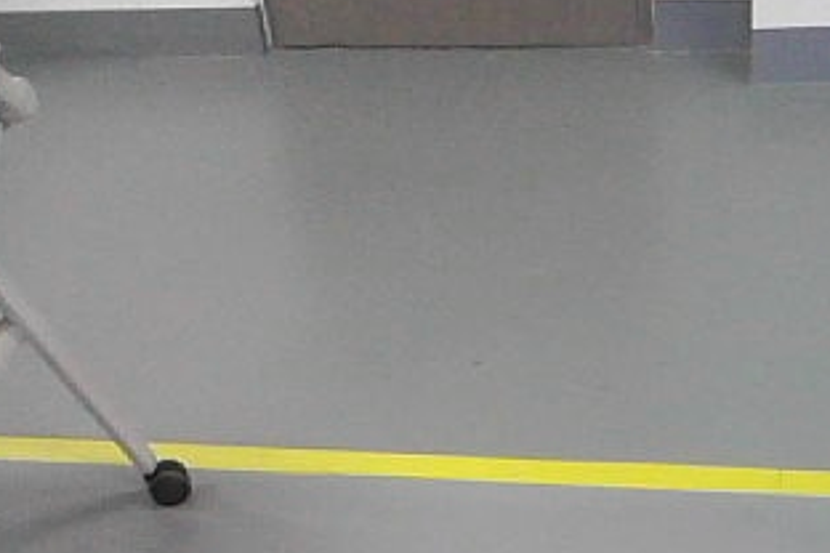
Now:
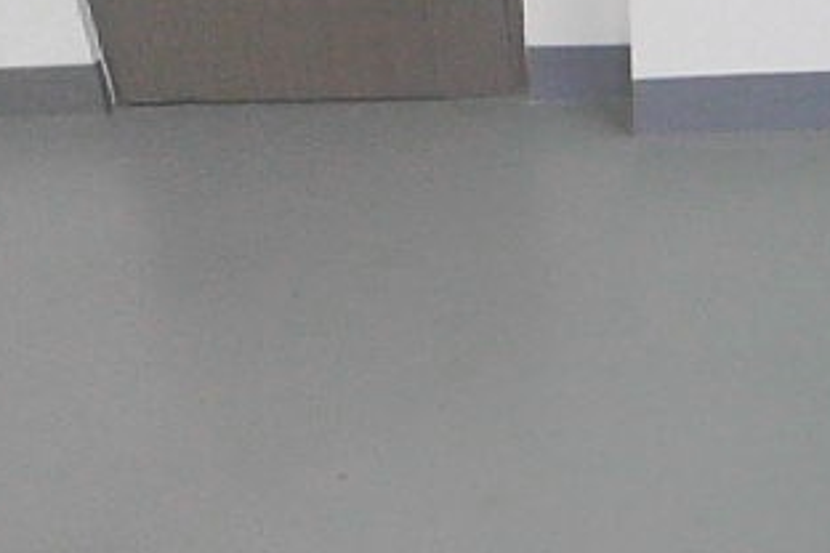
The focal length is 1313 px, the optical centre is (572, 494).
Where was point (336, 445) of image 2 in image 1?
[472, 339]
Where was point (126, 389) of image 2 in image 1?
[288, 288]
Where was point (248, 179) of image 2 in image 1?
[394, 115]
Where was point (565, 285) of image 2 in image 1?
[681, 213]
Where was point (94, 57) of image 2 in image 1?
[254, 1]
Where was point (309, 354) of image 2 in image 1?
[449, 265]
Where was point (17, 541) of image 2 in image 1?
[199, 406]
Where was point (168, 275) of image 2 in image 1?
[323, 195]
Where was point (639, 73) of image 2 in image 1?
[758, 24]
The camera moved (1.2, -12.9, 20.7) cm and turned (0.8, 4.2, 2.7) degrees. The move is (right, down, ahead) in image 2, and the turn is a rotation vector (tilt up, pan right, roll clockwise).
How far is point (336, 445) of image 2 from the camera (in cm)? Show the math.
Same point in image 1: (472, 339)
Lens distortion: small
With the camera's turn undone = (472, 339) rotated by (-0.8, -4.2, -2.7) degrees = (368, 364)
Shift in y = 364 − 445 = -81 px
Pixels from centre = 364 − 494 = -130 px
Depth = (focal length × move down − pixels from centre × move ahead) / shift = (1313 × (-12.9) − (-130) × 20.7) / (-81) = (-16937.7 − (-2691)) / (-81) = -14246.7 / (-81) = 175.9 cm
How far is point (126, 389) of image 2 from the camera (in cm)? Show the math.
Same point in image 1: (288, 288)
Lens distortion: small
With the camera's turn undone = (288, 288) rotated by (-0.8, -4.2, -2.7) degrees = (177, 319)
Shift in y = 319 − 389 = -70 px
Pixels from centre = 319 − 494 = -175 px
Depth = (focal length × move down − pixels from centre × move ahead) / shift = (1313 × (-12.9) − (-175) × 20.7) / (-70) = (-16937.7 − (-3622.5)) / (-70) = -13315.2 / (-70) = 190.2 cm
